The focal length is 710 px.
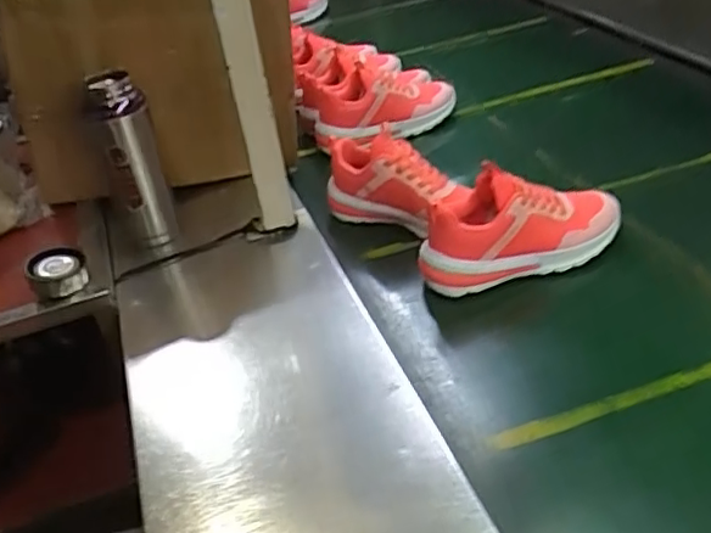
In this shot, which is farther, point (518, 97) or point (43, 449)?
point (518, 97)

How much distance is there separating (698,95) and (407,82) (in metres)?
0.472

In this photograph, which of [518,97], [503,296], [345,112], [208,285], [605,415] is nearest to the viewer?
[605,415]

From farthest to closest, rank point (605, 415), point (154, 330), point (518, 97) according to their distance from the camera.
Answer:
1. point (518, 97)
2. point (154, 330)
3. point (605, 415)

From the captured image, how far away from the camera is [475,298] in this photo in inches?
33.39

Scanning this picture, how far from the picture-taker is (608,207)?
2.870ft

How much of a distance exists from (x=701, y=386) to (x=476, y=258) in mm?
269

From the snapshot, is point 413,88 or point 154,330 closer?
point 154,330

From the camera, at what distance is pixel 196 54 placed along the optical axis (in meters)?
0.897

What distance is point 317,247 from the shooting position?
88.4 centimetres

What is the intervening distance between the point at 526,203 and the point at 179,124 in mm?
507

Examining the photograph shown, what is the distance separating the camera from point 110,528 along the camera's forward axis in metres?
1.156

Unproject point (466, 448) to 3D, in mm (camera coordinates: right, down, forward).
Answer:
(105, 171, 664)

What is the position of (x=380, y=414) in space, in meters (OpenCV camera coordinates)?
(0.023, 0.139, 0.664)

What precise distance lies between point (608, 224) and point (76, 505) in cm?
84.9

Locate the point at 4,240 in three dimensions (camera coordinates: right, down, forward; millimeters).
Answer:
(-498, -37, 999)

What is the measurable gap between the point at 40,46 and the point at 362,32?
0.892m

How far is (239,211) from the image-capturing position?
3.425ft

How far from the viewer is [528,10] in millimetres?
1661

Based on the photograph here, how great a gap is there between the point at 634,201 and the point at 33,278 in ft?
3.174

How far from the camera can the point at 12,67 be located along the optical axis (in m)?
1.001

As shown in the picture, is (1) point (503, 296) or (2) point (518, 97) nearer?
(1) point (503, 296)

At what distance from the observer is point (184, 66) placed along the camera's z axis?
92.5cm
